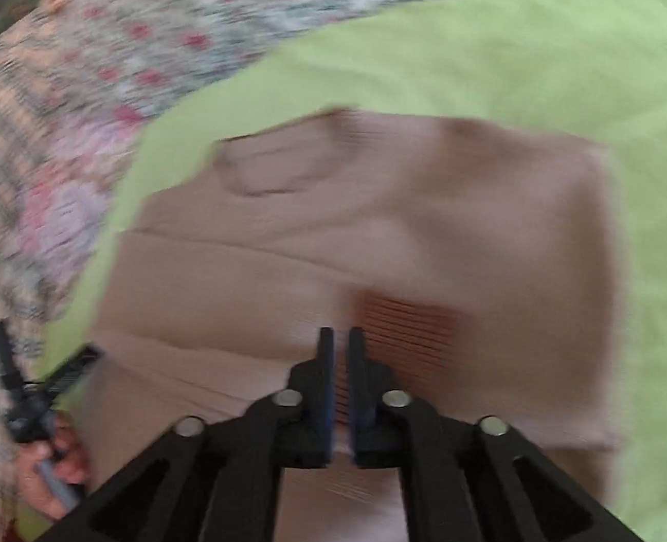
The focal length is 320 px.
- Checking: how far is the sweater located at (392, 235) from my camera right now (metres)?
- 0.184 metres
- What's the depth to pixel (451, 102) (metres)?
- 0.218 metres
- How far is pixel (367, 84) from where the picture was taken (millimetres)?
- 258 millimetres
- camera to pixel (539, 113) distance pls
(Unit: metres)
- 0.176 metres
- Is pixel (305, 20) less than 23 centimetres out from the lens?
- no
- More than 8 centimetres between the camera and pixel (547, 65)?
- yes
